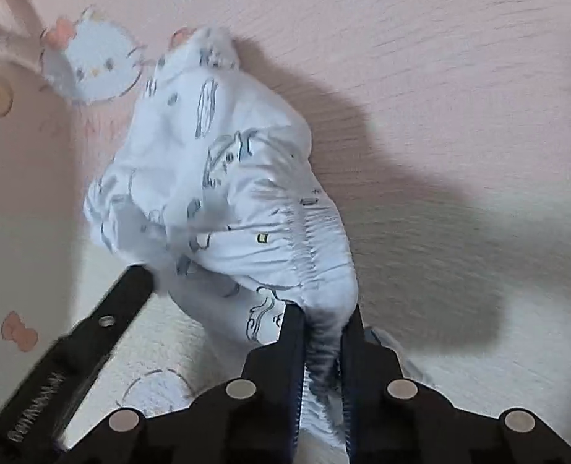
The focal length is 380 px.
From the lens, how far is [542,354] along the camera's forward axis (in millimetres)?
153

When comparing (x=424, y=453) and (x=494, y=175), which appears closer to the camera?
(x=424, y=453)

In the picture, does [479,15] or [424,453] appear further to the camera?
[479,15]

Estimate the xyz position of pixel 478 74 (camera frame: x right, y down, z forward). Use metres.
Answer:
(0.120, -0.100, 0.205)

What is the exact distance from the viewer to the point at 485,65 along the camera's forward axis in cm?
20.2

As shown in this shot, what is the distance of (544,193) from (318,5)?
0.724ft

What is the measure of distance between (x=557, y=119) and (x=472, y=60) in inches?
2.68

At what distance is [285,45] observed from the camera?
0.292m

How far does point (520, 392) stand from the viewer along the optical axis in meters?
0.154

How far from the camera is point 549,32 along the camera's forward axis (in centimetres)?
17.3

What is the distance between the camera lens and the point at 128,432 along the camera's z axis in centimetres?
6.7

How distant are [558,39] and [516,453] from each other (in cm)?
23.5

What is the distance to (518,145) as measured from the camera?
0.188 meters

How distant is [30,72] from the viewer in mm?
415

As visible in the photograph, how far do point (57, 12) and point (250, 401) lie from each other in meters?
0.568

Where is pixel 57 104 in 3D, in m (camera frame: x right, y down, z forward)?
(-0.324, -0.171, 0.447)

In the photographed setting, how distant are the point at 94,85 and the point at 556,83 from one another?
1.739 ft

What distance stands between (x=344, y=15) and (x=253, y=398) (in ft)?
0.901

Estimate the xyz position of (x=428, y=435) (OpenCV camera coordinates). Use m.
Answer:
(0.028, 0.042, 0.066)

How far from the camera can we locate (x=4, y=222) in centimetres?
39.1
